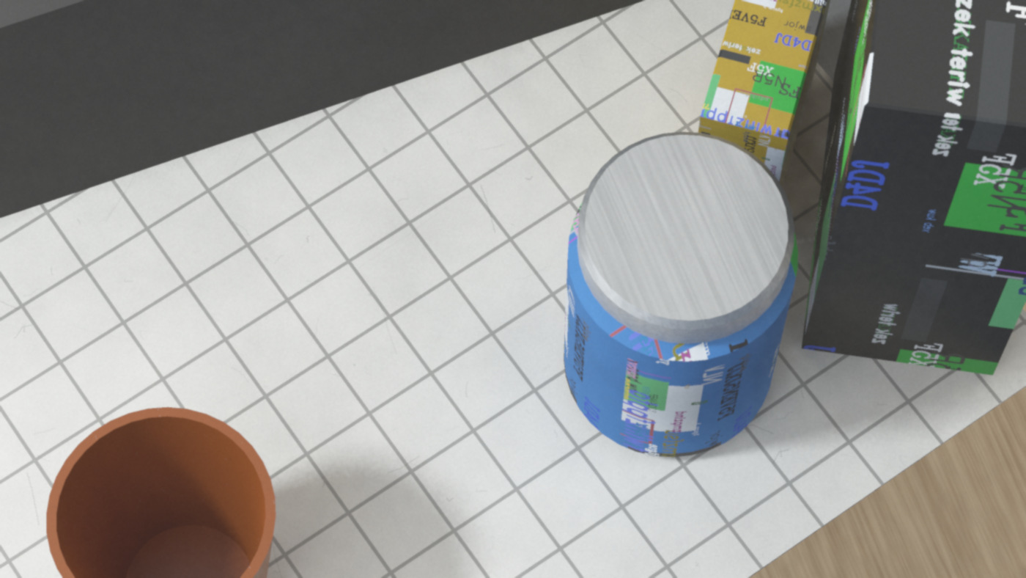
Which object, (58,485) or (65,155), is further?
(65,155)

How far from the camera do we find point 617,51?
36.97 inches

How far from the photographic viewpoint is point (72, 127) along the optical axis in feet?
2.879

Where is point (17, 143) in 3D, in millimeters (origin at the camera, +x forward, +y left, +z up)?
(874, 159, 47)

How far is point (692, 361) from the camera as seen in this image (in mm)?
797

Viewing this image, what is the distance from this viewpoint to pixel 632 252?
78.9 cm

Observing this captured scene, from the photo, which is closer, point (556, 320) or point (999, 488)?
point (556, 320)

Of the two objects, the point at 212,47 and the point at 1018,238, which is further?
the point at 212,47

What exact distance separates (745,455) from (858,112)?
0.166 m

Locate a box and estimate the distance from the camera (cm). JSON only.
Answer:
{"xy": [765, 77], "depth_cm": 84.2}

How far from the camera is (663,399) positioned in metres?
0.828

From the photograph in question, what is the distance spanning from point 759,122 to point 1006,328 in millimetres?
103

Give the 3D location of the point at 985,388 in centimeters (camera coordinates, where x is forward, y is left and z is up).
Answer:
(89.1, -15.4, -3.2)

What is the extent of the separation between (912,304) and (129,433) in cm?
24.4

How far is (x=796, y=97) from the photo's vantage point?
839 millimetres

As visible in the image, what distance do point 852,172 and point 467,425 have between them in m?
0.179

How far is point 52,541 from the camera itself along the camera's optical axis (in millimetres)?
791

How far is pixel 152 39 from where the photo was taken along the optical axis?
0.846m
